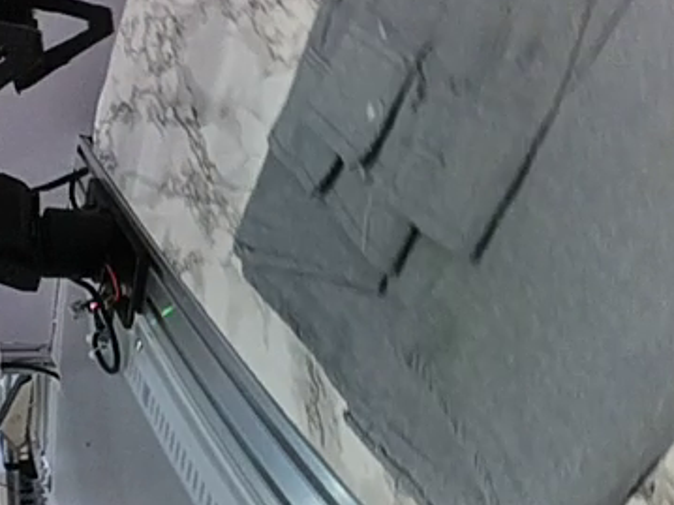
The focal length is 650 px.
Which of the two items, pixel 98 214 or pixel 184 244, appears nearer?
pixel 184 244

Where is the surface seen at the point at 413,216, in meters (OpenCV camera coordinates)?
(0.028, -0.013, 0.231)

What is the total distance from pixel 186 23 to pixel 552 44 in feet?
1.152

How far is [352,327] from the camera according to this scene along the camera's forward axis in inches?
10.28

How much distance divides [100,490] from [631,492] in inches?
23.02

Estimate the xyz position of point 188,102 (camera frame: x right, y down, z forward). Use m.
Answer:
(-0.107, -0.107, 0.448)

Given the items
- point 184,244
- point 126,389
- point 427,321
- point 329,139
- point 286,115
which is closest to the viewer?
point 427,321

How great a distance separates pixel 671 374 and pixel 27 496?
55.80 inches

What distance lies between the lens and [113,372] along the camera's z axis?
1.830ft

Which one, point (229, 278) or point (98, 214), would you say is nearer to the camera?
point (229, 278)

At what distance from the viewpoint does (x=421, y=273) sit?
0.756 ft

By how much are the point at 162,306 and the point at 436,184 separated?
0.975 ft

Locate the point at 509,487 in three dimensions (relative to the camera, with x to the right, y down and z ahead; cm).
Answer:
(5.5, 7.6, 19.4)

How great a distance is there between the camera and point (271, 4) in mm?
360

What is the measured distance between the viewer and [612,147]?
16.9 centimetres

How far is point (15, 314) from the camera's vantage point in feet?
2.513

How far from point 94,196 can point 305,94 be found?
391mm

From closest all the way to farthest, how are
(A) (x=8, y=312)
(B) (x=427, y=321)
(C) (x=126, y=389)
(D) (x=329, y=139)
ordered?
(B) (x=427, y=321)
(D) (x=329, y=139)
(C) (x=126, y=389)
(A) (x=8, y=312)

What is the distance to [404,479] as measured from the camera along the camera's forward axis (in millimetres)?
243

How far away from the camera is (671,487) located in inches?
6.13

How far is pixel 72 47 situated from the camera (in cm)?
33.1

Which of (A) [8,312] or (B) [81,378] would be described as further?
(A) [8,312]

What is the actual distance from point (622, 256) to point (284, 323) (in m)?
0.191
